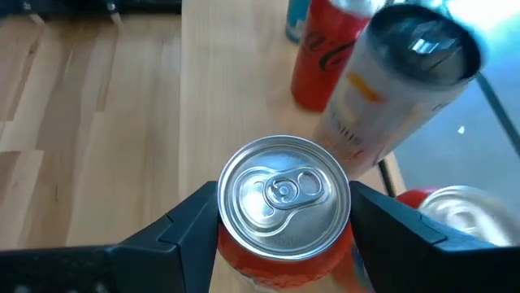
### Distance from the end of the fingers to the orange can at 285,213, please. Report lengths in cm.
1.6

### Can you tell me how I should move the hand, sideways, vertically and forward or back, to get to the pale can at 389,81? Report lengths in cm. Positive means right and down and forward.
(4.7, -4.2, 2.7)

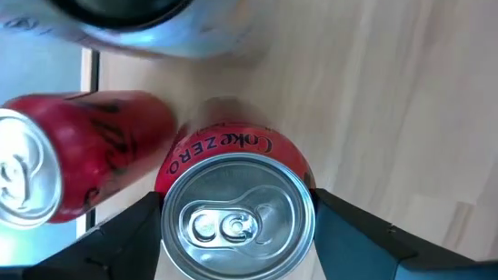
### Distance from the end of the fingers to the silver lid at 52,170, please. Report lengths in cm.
7.1

